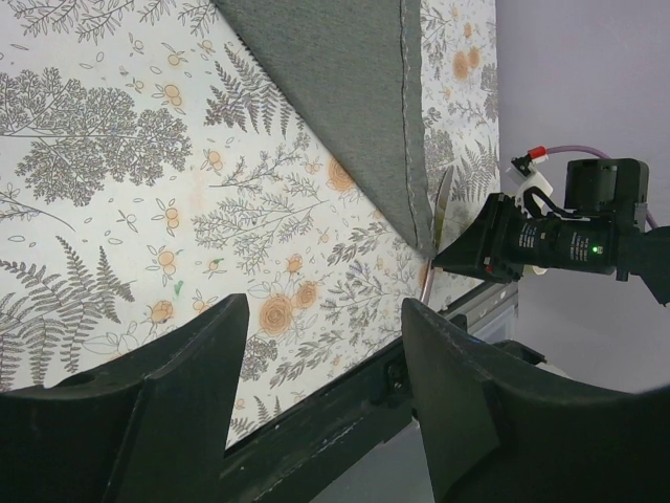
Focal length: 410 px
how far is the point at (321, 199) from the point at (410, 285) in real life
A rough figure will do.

0.20 m

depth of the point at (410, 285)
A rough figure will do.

0.57 m

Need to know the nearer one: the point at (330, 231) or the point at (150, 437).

the point at (150, 437)

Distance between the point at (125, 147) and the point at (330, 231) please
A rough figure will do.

0.22 m

